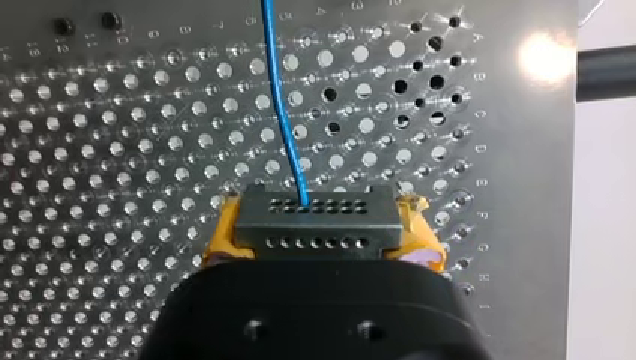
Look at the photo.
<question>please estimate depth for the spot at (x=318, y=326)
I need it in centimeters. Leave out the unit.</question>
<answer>7.4</answer>
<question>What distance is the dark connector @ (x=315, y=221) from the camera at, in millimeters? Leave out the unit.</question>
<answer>118</answer>
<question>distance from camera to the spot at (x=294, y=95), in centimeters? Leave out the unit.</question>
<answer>26.8</answer>
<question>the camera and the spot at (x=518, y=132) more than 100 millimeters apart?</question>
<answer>yes</answer>
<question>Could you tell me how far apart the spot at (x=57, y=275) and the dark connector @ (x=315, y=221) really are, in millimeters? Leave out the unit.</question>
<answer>286</answer>
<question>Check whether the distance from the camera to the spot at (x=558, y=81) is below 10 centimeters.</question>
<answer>no</answer>
